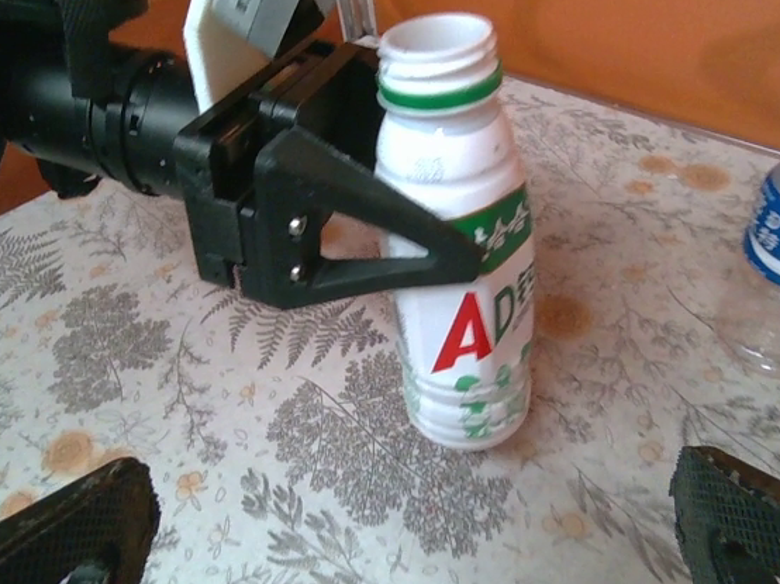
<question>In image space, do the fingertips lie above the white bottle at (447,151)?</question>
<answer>No.</answer>
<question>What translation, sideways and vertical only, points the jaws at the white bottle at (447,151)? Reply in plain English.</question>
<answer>1.1 cm right and 3.4 cm up in the end effector's frame.</answer>
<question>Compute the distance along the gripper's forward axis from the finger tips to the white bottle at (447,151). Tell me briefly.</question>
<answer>10.6 cm or so.</answer>
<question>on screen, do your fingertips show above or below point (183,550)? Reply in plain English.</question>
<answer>The fingertips appear above point (183,550) in the image.</answer>
